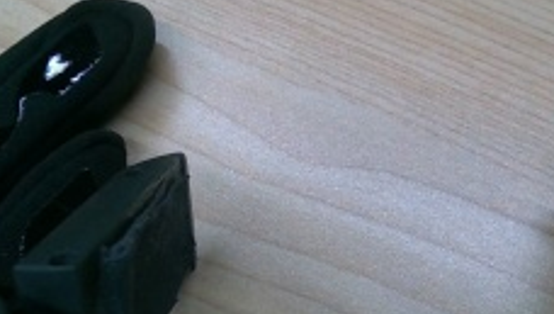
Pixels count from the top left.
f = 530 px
Prompt: Tell me which of pixel 547,74 and pixel 137,239 sits nearer to the lens.
Response: pixel 137,239

Prompt: Could you check which is nearer to the camera, pixel 159,20 or pixel 462,159?
Response: pixel 462,159

Prompt: how far apart pixel 462,159 and pixel 547,74
Report lengths in mm. Digits only.
Response: 32

